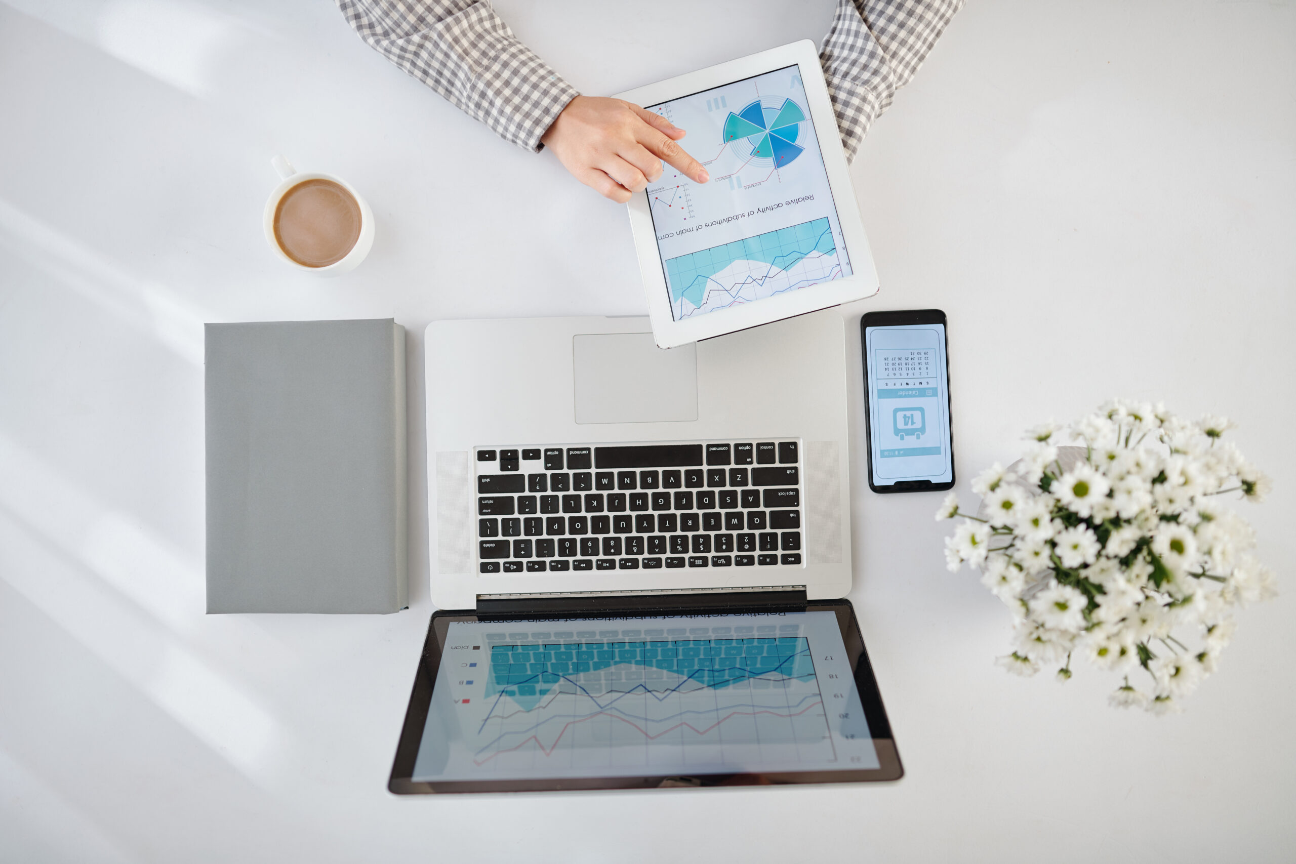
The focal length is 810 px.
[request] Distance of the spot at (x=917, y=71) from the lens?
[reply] Roughly 71.4 centimetres
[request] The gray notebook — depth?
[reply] Roughly 68.3 centimetres
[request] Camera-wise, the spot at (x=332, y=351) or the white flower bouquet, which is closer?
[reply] The white flower bouquet
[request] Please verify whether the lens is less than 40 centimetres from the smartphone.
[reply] No
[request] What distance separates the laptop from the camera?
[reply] Roughly 68.9 centimetres
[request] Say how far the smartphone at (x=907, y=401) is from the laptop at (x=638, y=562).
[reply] Roughly 27.2 centimetres
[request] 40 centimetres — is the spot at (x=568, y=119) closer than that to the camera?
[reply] No
